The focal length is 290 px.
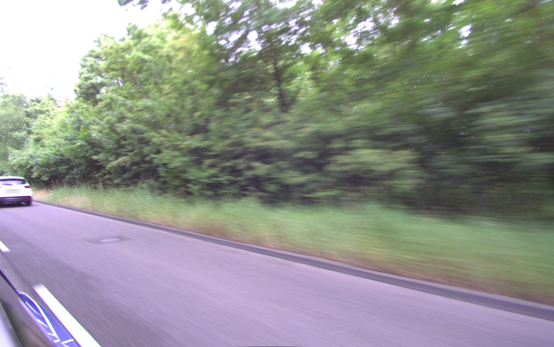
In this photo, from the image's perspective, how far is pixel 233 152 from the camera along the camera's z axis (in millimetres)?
8820

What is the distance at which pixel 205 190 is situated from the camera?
9.47 metres

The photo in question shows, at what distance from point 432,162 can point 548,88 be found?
94.5 inches

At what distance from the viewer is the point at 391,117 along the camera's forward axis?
7.36 meters

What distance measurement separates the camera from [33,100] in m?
27.6

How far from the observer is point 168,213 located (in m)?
8.94

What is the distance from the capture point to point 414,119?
5.91m

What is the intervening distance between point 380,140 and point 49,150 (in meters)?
23.3

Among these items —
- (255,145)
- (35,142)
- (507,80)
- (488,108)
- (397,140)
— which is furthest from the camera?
(35,142)

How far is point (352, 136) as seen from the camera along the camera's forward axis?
716 cm

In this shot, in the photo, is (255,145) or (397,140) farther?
(255,145)

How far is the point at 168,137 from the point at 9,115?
84.3ft

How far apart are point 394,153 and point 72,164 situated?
21.7 metres

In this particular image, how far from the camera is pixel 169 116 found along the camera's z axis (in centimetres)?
1174

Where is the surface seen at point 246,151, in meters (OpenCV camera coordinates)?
(-0.93, -0.67, 8.77)

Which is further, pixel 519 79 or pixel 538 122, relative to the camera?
pixel 519 79

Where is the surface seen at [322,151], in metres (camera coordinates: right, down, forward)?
(1.19, -0.57, 7.60)

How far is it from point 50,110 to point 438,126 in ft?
110

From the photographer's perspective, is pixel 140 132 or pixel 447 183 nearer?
pixel 447 183

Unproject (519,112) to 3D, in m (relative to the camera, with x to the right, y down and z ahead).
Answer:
(3.75, -0.92, 4.51)

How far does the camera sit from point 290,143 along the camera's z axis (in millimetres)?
7454

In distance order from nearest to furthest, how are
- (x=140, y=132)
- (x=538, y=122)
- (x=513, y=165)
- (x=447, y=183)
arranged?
(x=538, y=122)
(x=513, y=165)
(x=447, y=183)
(x=140, y=132)

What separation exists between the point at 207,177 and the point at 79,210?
7.89 meters
